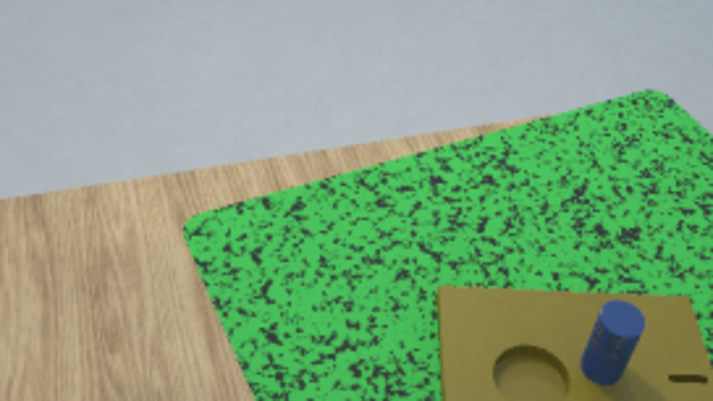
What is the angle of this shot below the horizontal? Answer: Around 45°
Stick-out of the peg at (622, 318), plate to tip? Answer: Around 4.7 cm
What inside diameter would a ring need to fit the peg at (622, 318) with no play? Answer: Around 2.6 cm
